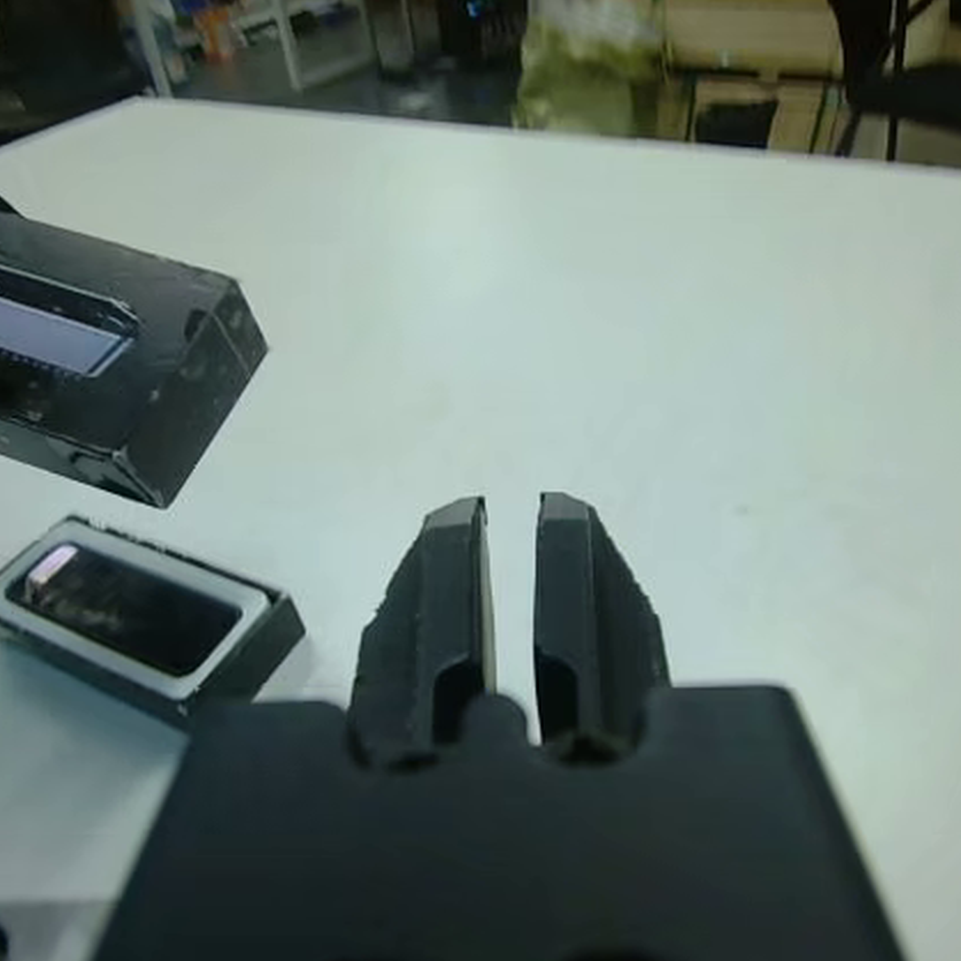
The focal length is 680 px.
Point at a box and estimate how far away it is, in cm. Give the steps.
Location: (263, 640)
Edges: (101, 688), (166, 551)
Span in pixels = sqrt((166 - 101)**2 + (688 - 551)**2) = 152 px
Real span ~ 5.0 cm
Distance = focal length * real span / span in pixels = 680 * 5.0 / 152 = 22.4 cm
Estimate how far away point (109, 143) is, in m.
0.691
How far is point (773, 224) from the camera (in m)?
0.454
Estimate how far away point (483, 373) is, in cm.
35.2
